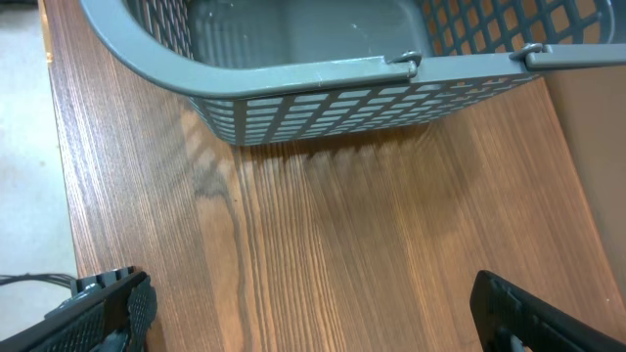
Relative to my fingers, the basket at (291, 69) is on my left.
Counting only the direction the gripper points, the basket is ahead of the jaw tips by 0.109 metres.
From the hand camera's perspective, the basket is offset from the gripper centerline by 0.049 metres up.
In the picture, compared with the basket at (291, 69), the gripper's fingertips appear lower.
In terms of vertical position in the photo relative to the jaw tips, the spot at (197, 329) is further down.
